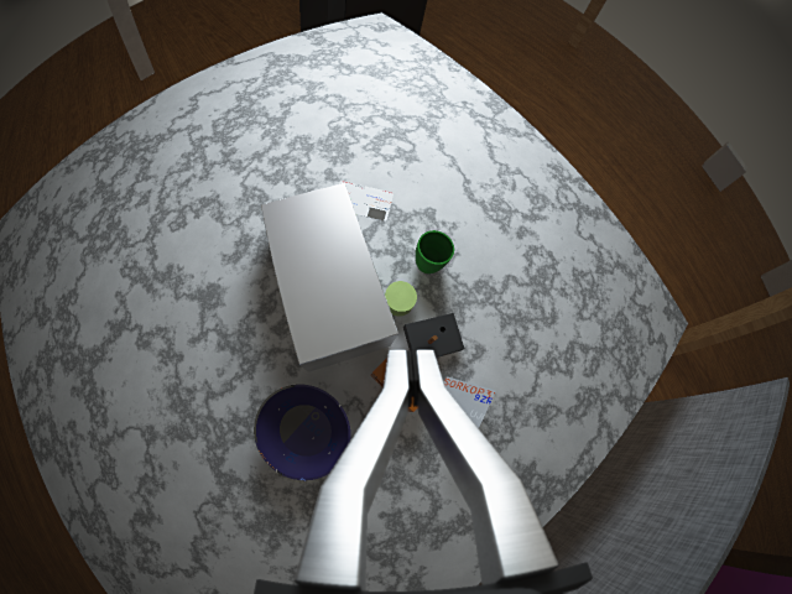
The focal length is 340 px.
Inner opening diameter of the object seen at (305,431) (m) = 0.106 m
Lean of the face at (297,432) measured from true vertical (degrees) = 90 deg
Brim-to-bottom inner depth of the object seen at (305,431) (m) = 0.035 m
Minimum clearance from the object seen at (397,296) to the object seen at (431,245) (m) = 0.029 m
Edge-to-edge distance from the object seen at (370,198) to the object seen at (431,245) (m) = 0.068 m
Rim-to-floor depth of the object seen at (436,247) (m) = 0.049 m
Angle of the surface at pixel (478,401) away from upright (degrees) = 40 deg
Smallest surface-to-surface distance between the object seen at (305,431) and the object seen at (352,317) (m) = 0.018 m
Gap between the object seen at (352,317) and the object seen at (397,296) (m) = 0.010 m
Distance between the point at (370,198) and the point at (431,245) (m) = 0.121 m
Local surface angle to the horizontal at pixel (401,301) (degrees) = 0 deg
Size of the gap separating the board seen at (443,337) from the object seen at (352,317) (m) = 0.022 m
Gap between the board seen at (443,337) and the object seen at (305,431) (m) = 0.107 m
